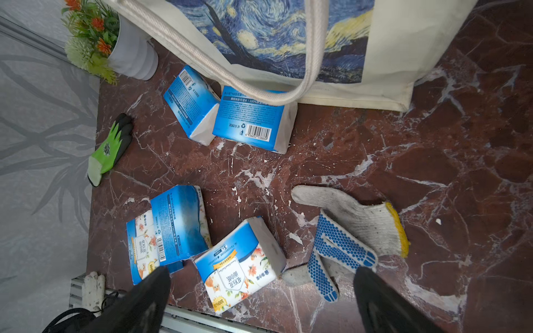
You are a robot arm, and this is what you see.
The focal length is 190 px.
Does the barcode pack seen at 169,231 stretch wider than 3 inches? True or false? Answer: true
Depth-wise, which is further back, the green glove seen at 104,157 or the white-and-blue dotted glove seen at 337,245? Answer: green glove
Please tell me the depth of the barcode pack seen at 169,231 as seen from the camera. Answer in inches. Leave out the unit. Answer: 14.4
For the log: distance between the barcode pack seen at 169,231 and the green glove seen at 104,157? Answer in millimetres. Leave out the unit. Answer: 423
